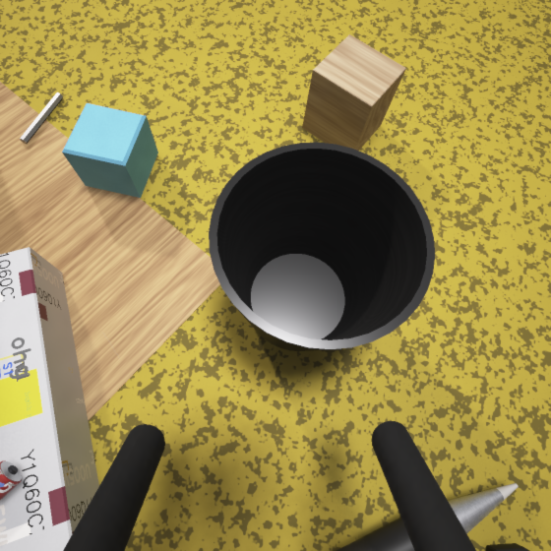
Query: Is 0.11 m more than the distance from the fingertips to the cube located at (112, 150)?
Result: No
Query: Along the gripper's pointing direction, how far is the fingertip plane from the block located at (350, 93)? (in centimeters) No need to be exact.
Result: Around 12 cm forward.
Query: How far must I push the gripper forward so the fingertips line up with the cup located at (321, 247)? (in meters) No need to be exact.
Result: Approximately 0.10 m.
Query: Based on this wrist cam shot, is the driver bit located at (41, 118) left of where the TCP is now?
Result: Yes
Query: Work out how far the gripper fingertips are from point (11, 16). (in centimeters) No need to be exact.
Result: 34 cm away.
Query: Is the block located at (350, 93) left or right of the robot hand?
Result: For the block located at (350, 93), it's right.
